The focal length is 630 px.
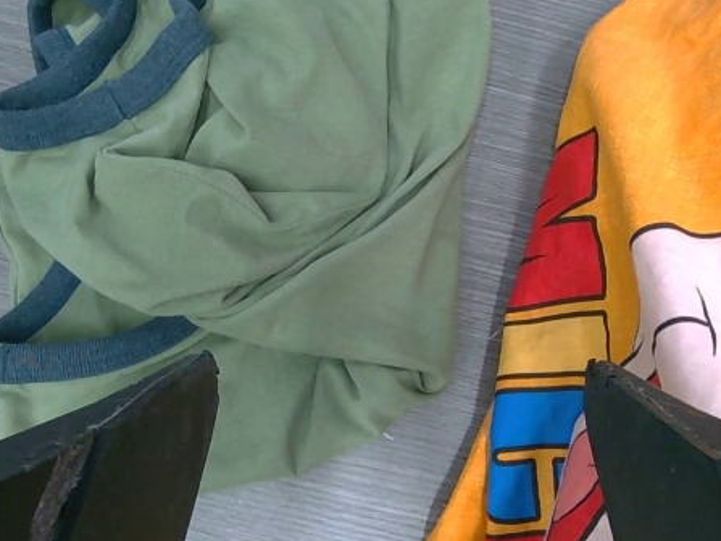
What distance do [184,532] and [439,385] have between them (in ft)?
0.557

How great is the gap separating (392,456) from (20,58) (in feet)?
0.889

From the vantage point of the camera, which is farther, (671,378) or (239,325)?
(239,325)

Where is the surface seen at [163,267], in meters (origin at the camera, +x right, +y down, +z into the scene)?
(-0.080, -0.001, 0.265)

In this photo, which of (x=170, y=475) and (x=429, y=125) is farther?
(x=429, y=125)

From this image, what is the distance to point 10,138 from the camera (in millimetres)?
276

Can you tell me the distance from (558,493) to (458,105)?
0.176 meters

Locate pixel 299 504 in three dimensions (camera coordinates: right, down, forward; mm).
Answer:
(-28, 109, 291)

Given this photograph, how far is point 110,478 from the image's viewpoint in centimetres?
9.9

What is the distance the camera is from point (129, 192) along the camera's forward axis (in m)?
0.268

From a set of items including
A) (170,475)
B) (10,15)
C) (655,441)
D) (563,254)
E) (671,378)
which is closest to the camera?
(655,441)

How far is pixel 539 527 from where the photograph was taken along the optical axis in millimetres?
263

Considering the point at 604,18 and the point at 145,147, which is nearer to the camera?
the point at 145,147

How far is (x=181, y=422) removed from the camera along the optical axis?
128mm

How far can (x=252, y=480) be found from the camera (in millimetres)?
285

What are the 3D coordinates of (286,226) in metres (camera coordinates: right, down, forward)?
(-0.030, -0.018, 0.266)

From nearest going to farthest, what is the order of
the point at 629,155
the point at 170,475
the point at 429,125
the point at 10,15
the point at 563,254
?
the point at 170,475, the point at 629,155, the point at 563,254, the point at 429,125, the point at 10,15

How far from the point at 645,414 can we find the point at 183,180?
0.208 m

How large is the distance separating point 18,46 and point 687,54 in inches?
12.53

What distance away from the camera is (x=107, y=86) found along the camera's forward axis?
27.7 centimetres

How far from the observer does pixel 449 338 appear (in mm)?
287

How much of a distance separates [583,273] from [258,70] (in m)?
0.159

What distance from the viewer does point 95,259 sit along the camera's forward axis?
0.265 m
